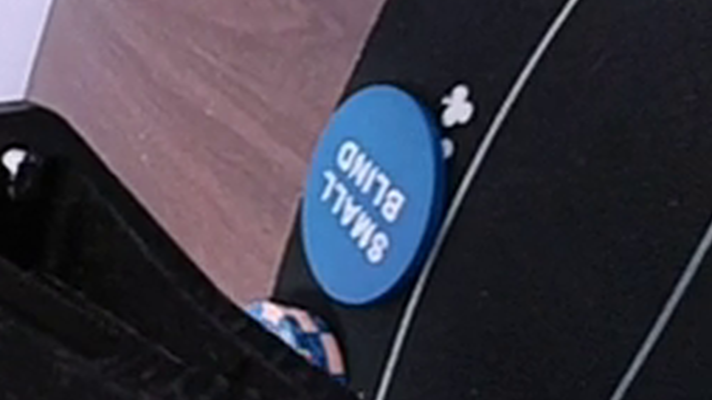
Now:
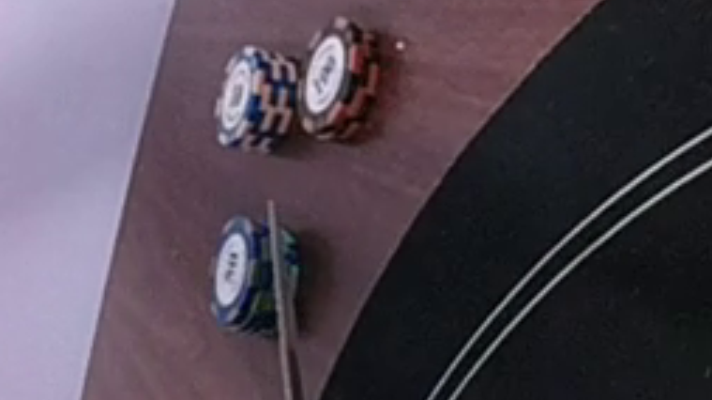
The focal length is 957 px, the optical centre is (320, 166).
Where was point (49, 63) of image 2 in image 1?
out of view
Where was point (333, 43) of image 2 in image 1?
out of view
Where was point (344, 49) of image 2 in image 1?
out of view
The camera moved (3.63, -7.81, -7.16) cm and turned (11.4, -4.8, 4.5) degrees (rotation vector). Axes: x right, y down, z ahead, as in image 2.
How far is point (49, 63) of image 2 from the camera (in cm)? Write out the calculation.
Match in image 1: out of view, so can't triangulate
Depth ≈ 58.3 cm
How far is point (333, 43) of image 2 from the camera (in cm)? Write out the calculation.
Match in image 1: out of view, so can't triangulate
Depth ≈ 31.9 cm
